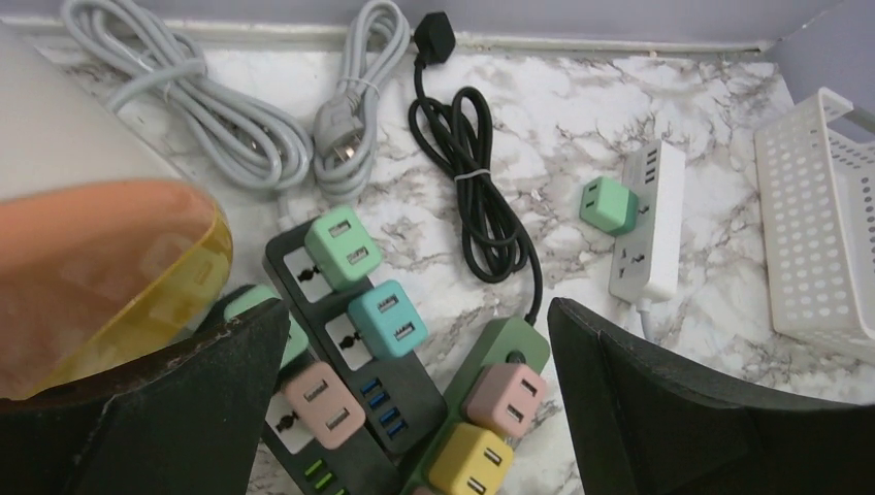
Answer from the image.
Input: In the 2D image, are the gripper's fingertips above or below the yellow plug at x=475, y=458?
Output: In the 2D image, the gripper's fingertips are above the yellow plug at x=475, y=458.
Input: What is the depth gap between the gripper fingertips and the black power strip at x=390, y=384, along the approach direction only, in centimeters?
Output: Around 3.8 cm to go.
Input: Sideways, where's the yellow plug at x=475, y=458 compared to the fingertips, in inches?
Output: That's 1.0 in to the right.
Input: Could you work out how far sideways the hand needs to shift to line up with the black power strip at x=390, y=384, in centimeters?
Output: 2.5 cm to the left, roughly.
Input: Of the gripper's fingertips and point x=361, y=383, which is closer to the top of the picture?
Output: The gripper's fingertips are nearer the top of the picture than point x=361, y=383.
